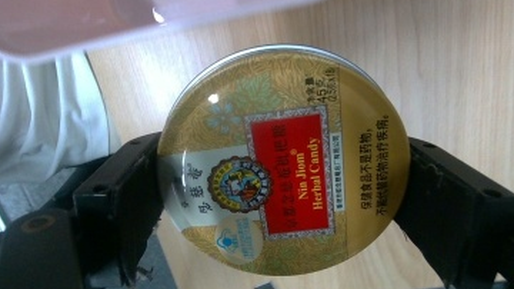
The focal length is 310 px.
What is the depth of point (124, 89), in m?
0.251
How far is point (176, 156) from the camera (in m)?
0.082
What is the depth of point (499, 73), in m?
0.234
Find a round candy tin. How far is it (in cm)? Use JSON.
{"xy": [284, 146], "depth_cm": 7.9}
